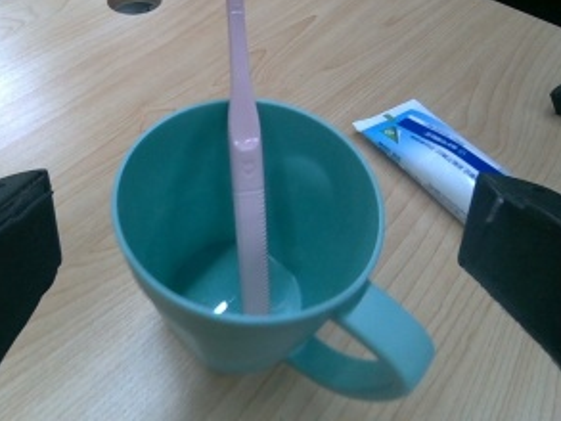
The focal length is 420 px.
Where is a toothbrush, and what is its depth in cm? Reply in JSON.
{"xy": [249, 257], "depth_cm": 15.9}
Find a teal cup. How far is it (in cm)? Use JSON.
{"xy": [173, 205], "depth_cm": 18.2}
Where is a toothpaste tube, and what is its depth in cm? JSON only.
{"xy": [418, 140], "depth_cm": 26.5}
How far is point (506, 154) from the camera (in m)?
0.286
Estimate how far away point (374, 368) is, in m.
0.148
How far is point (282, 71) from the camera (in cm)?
32.5
